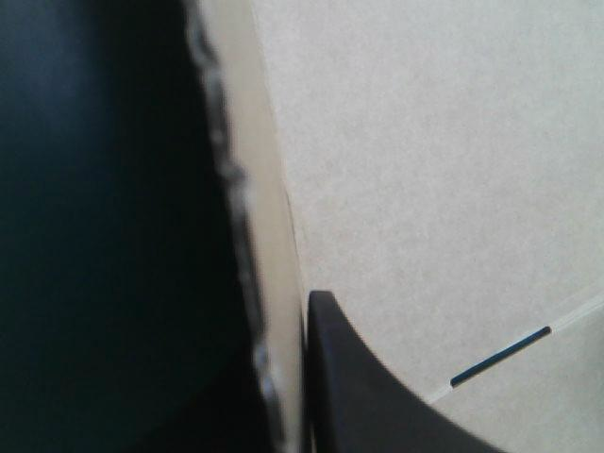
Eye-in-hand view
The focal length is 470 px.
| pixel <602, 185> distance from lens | 21.7 cm |
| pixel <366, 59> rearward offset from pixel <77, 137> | 3.2 cm |
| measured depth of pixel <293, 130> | 15.0 cm |
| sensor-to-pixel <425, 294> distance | 18.5 cm |
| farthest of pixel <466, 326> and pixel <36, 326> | pixel <466, 326> |
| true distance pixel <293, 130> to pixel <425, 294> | 8.6 cm |
